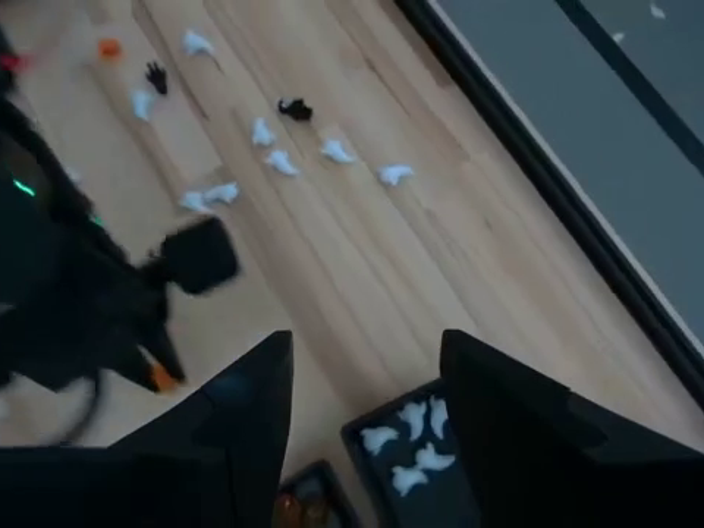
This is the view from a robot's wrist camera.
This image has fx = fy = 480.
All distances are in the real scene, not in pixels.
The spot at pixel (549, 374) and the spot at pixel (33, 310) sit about 16.1 inches from each other.
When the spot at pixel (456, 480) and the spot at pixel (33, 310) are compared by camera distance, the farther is the spot at pixel (456, 480).
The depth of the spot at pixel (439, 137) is 19.5 inches.
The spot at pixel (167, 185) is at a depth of 17.9 inches.
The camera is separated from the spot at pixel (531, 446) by 2.8 inches.
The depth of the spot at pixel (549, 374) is 17.6 inches.
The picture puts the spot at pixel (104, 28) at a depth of 19.2 inches.
